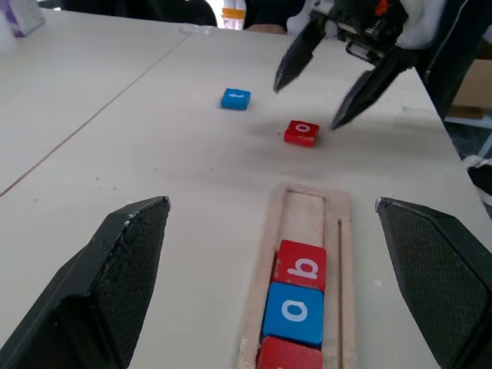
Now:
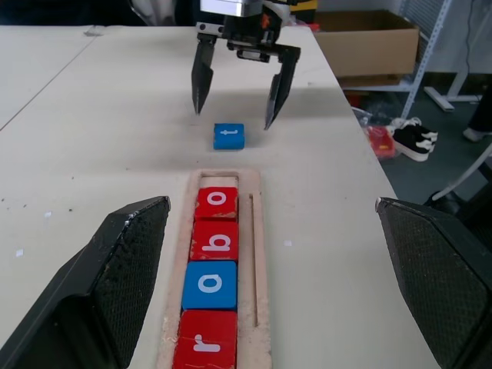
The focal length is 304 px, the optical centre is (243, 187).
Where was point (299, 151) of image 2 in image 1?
[391, 181]
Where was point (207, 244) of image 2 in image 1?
[293, 267]
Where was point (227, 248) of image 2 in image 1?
[314, 276]
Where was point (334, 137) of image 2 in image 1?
[430, 171]
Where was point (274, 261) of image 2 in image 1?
[361, 300]
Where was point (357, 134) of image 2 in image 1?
[457, 172]
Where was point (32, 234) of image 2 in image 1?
hidden
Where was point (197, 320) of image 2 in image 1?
[278, 349]
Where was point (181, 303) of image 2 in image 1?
[262, 326]
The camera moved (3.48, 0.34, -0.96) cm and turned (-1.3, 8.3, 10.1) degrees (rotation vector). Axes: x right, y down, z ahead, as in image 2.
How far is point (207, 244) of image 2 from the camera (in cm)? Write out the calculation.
In image 1: (293, 267)
Lens distortion: small
With the camera's turn undone = (293, 267) rotated by (1.3, -8.3, -10.1) degrees = (261, 253)
Parallax in x = 261 - 207 = 54 px
Pixels from centre = 261 - 243 = 18 px
Depth = (focal length × move right - pixels from centre × move ahead) / parallax = (304 × 3.48 - 18 × (-0.96)) / 54 = (1057.92 - (-17.28)) / 54 = 1075.2 / 54 = 19.9 cm
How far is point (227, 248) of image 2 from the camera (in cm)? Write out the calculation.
In image 1: (314, 276)
Lens distortion: small
With the camera's turn undone = (314, 276) rotated by (1.3, -8.3, -10.1) degrees = (282, 257)
Parallax in x = 282 - 227 = 55 px
Pixels from centre = 282 - 243 = 39 px
Depth = (focal length × move right - pixels from centre × move ahead) / parallax = (304 × 3.48 - 39 × (-0.96)) / 55 = (1057.92 - (-37.44)) / 55 = 1095.36 / 55 = 19.9 cm
